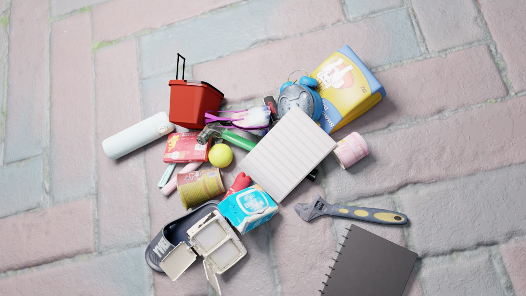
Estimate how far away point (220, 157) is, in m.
0.982
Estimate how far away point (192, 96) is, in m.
0.977
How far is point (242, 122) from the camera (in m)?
0.953
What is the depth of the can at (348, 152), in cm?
94.4
